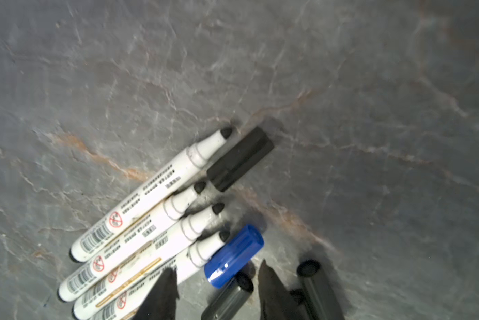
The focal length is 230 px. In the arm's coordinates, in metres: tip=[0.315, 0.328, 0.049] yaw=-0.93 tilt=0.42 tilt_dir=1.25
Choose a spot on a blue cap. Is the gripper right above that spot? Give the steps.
Blue cap: pixel (234, 256)
Going straight down, the gripper lands at: (227, 244)
Offset right in the picture ~ 0.003 m
Offset up in the picture ~ -0.004 m
Picture right, in the arm's axes = (cos(yaw), sin(yaw)) = (cos(-0.93), sin(-0.93)) = (0.598, -0.802)
Picture up, in the arm's axes = (-sin(yaw), cos(yaw)) = (0.802, 0.598)
Move = offset right * picture right + offset up * picture up = 0.003 * (0.598, -0.802) + (-0.004) * (0.802, 0.598) = (-0.001, -0.005) m
Target = tip + move = (0.315, 0.328) + (-0.001, -0.005) = (0.314, 0.323) m
Distance to move = sqrt((-0.001)**2 + (-0.005)**2) = 0.005 m
Lined up (within 0.02 m)? 0.005 < 0.02, so yes
